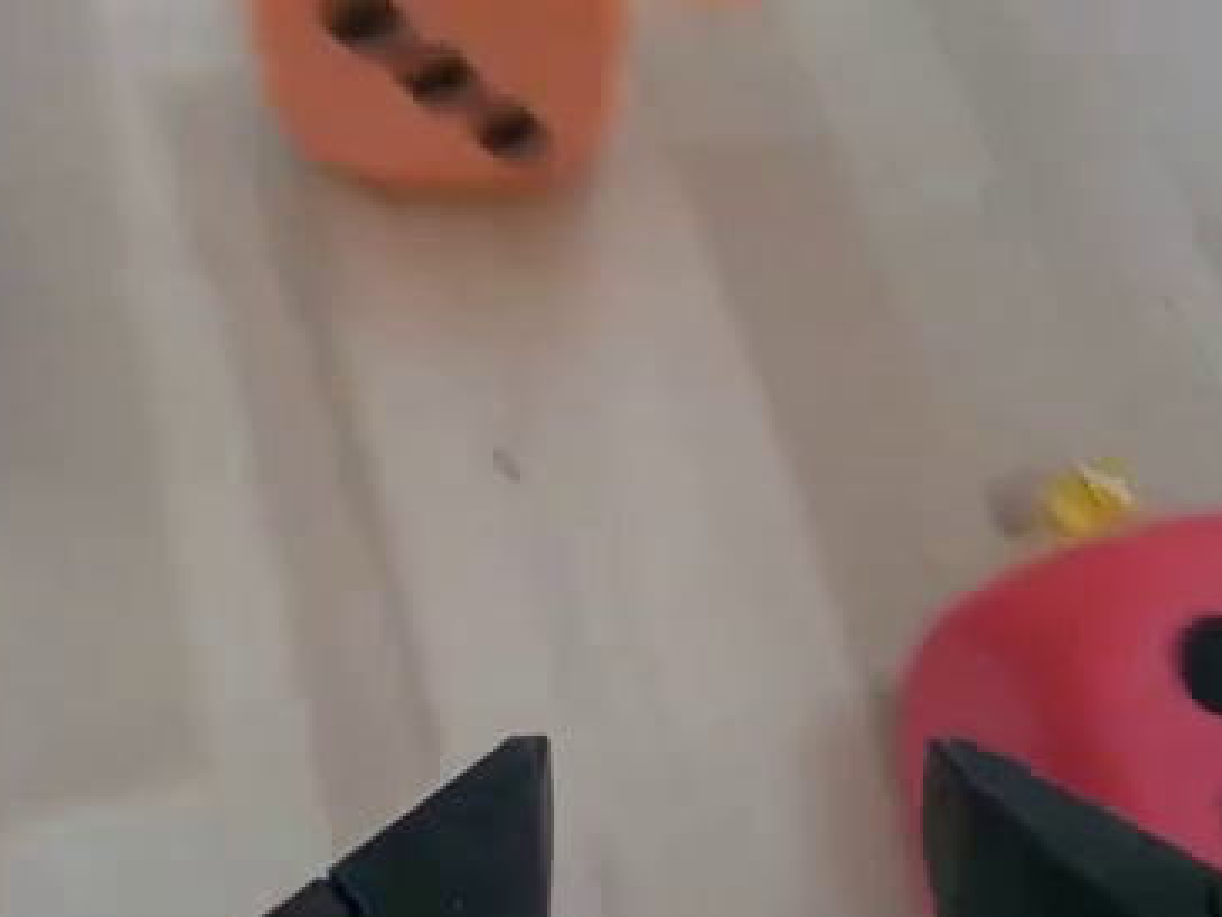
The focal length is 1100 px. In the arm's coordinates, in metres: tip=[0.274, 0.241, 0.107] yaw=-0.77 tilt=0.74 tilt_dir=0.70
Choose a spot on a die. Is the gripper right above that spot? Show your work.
Die: at (441, 95)
Where the gripper would land: (645, 905)
Gap right in the image: about -0.051 m
Gap up in the image: about 0.173 m
Image right, in the arm's axes = (cos(yaw), sin(yaw)) = (cos(-0.77), sin(-0.77)) = (0.718, -0.696)
Image up, in the arm's axes = (-sin(yaw), cos(yaw)) = (0.696, 0.718)
Move = gap right * image right + gap up * image up = -0.051 * (0.718, -0.696) + 0.173 * (0.696, 0.718) = (0.084, 0.160) m
Goal = tip + move = (0.274, 0.241) + (0.084, 0.160) = (0.358, 0.401) m
Distance to move = sqrt(0.084^2 + 0.160^2) = 0.181 m
Lined up (within 0.02 m)? 0.181 >= 0.02, so no
